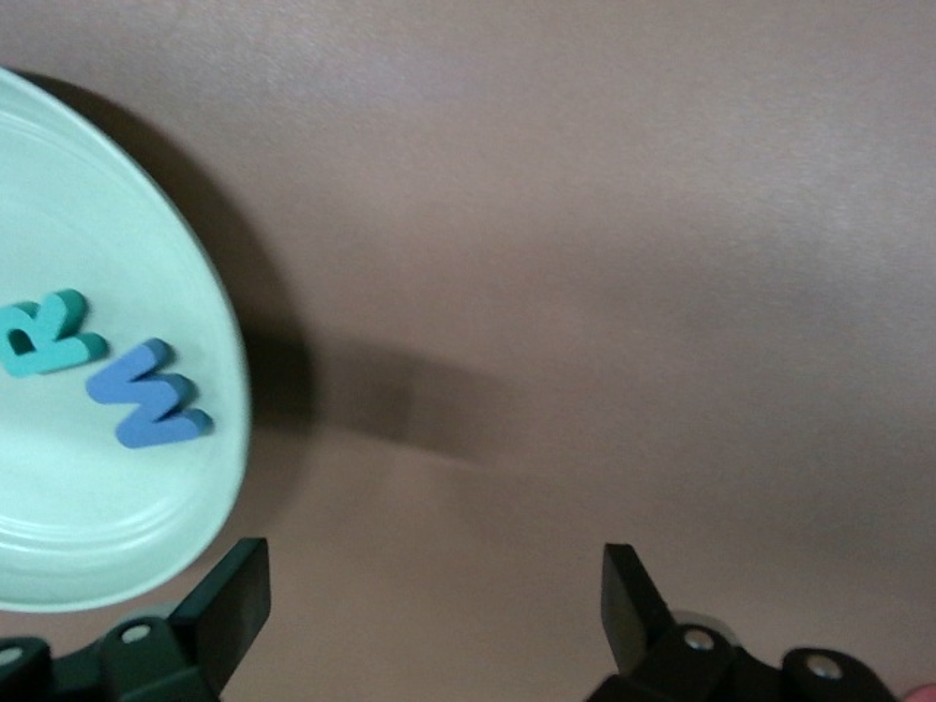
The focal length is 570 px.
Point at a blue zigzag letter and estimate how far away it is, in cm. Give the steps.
Pixel: (125, 380)
Endpoints: (121, 357), (173, 442)
Size in the image = √((173 − 121)² + (442 − 357)²) = 100 px
Real size ≈ 3.5 cm
Distance from the camera = focal length × real size / size in the image = 570 × 3.5 / 100 = 19.9 cm
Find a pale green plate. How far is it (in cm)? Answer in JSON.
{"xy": [103, 518], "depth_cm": 22.7}
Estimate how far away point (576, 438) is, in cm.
21.4
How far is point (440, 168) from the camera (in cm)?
18.3
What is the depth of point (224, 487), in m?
0.20
